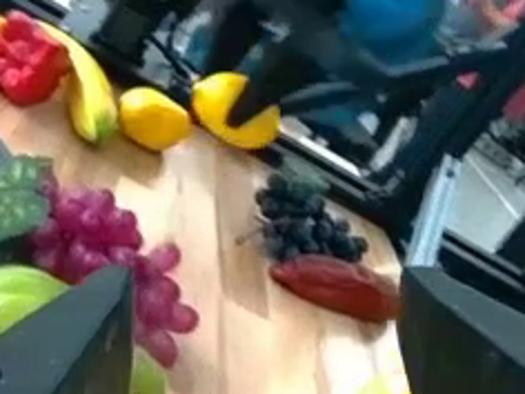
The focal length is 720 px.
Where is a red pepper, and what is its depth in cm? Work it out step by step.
Location: (23, 58)
Edges: (2, 91), (45, 34)
Span in pixels = sqrt((45 - 2)^2 + (91 - 34)^2) = 71 px
Actual span ≈ 5.7 cm
Depth = focal length * actual span / span in pixels = 720 * 5.7 / 71 = 57.8 cm
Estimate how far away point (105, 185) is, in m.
0.54
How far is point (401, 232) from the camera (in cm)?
82.0
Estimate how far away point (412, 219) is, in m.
0.82
